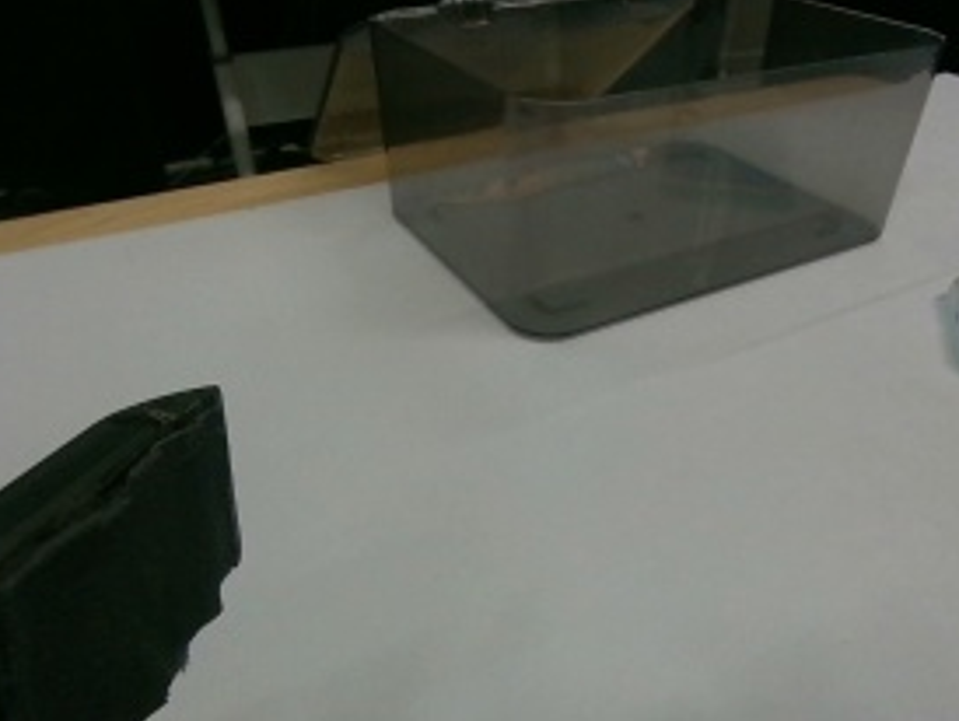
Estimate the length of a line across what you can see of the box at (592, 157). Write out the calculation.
Physical span ≈ 25.8 cm
Endpoints: (389, 178), (915, 125)
Apparent span = √((915 - 389)² + (178 - 125)²) = 529 px
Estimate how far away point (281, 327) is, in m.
0.33
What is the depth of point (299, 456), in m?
0.26
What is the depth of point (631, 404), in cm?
28.8
